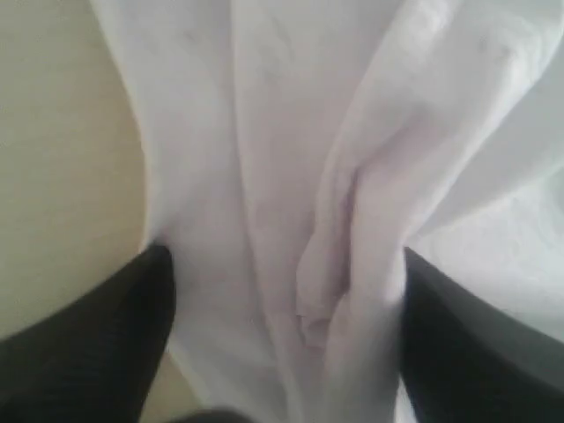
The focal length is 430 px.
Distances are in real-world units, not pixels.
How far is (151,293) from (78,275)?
21 mm

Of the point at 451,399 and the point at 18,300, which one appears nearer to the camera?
the point at 451,399

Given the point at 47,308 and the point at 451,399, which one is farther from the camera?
the point at 47,308

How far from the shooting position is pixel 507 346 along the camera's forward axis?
7.0 centimetres

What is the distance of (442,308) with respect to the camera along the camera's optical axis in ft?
0.275

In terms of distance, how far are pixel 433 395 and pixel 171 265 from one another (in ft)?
0.234

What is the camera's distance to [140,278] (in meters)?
0.097

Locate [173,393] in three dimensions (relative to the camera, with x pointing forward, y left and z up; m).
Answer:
(0.124, 0.030, -0.057)

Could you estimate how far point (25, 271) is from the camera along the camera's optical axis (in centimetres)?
10.6

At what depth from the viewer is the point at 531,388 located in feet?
0.182

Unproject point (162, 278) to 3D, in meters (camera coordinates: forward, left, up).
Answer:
(0.110, 0.030, -0.022)

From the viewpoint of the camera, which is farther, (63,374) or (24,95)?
(24,95)

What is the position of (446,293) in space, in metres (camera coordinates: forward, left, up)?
(0.091, -0.035, -0.021)

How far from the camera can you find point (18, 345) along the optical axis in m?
0.069

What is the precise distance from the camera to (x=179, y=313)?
124 millimetres

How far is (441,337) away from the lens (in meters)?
0.079

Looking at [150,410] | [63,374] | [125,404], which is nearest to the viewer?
[63,374]

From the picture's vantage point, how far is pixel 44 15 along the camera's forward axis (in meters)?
0.087

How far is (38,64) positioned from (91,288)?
0.054 meters

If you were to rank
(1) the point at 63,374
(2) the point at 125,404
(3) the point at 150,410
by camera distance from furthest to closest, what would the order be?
1. (3) the point at 150,410
2. (2) the point at 125,404
3. (1) the point at 63,374

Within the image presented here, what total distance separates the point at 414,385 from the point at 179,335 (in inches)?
2.58

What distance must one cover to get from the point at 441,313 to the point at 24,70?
94 millimetres

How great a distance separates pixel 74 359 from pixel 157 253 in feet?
0.148
